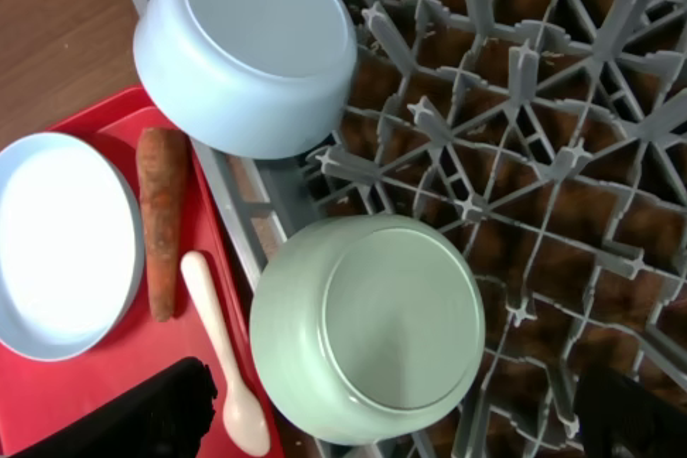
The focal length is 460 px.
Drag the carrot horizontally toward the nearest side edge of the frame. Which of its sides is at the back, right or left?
Right.

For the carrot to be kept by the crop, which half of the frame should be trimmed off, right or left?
Right.

